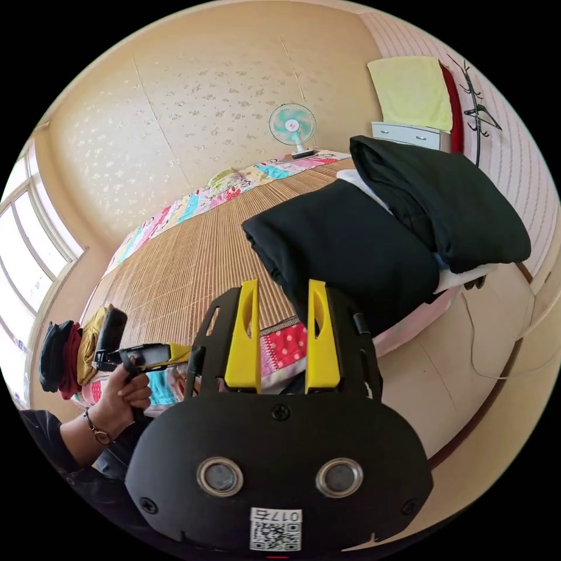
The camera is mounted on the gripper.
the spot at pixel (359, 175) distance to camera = 25 centimeters.
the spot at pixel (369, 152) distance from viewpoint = 23 centimeters.
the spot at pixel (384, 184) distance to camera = 21 centimeters.
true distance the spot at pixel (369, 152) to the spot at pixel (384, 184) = 10 centimeters.
